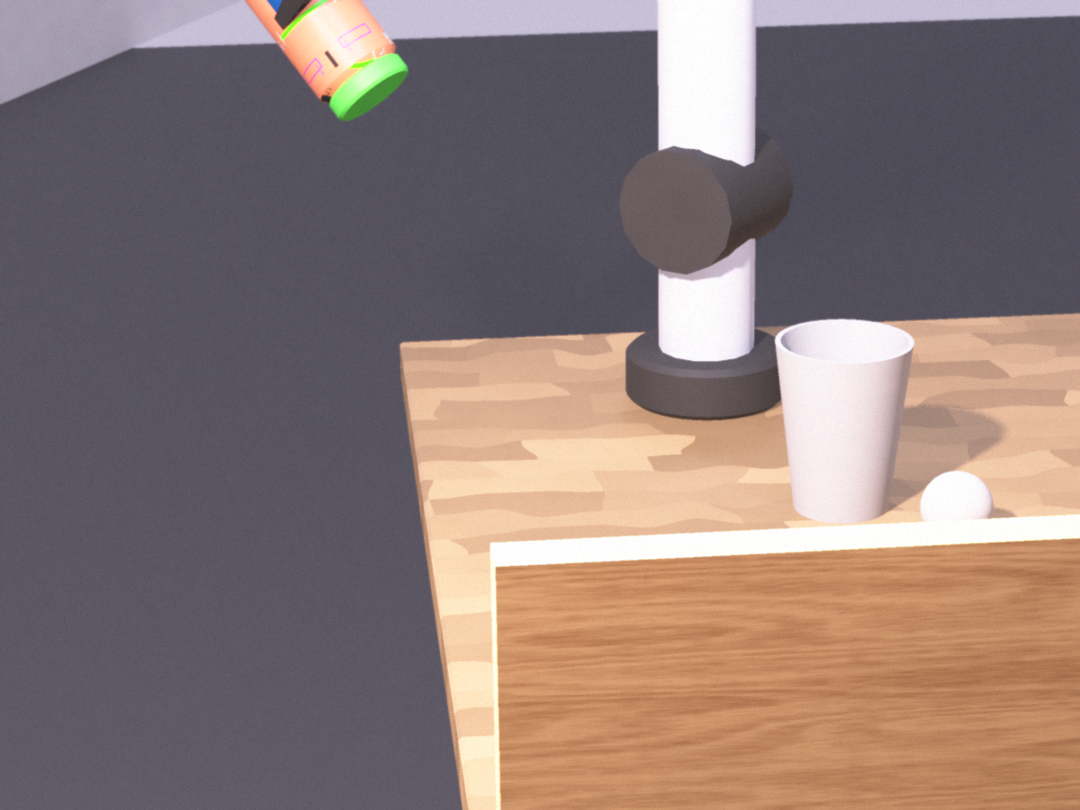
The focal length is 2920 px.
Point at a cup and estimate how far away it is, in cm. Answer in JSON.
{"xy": [842, 415], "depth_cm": 171.3}
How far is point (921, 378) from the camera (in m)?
1.990
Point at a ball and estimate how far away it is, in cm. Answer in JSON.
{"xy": [957, 499], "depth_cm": 168.8}
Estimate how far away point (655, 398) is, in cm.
192.1
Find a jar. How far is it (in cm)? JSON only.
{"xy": [337, 52], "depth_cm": 200.3}
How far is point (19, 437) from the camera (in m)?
3.812
